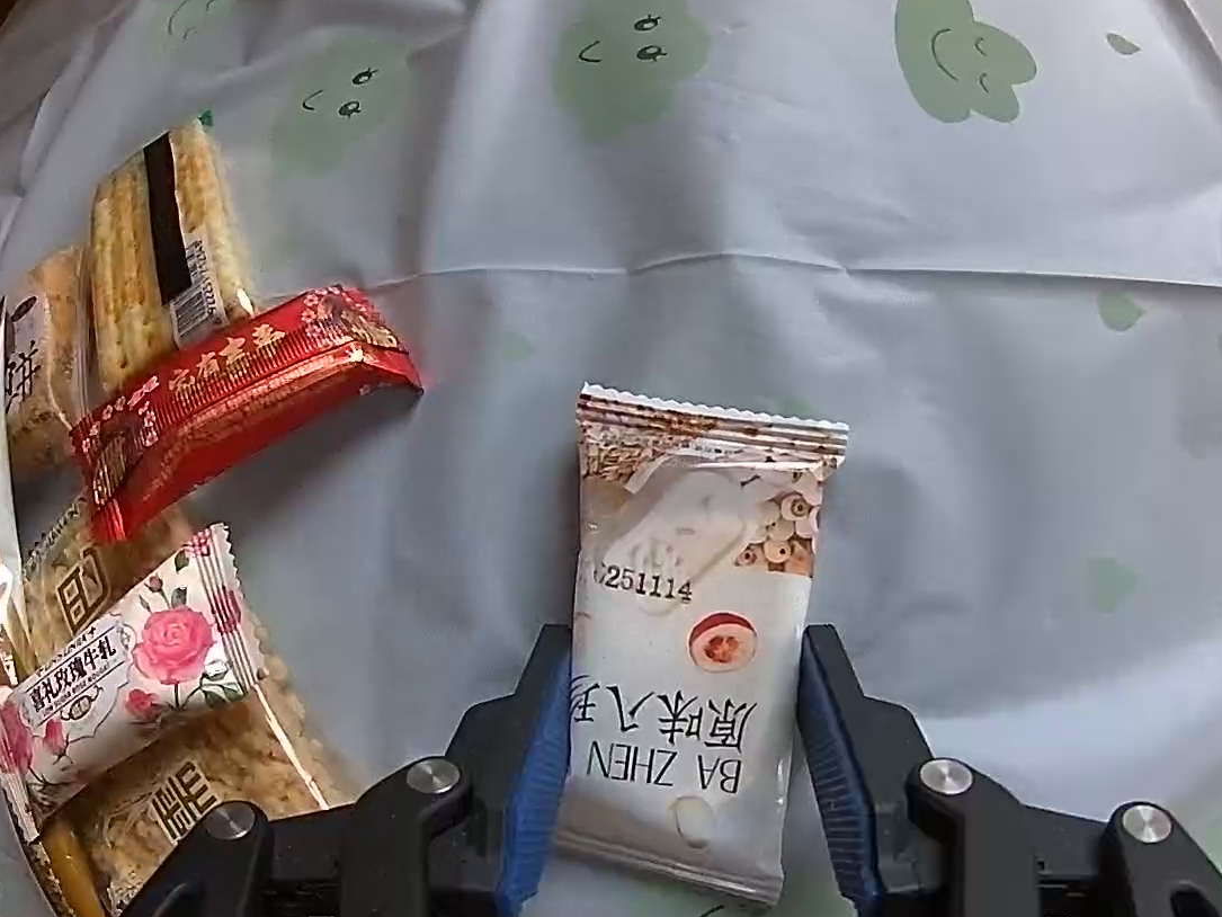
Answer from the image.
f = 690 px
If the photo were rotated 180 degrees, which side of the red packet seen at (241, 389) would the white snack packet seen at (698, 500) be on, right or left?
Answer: Left
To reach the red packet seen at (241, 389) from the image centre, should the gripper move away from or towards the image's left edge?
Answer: Towards
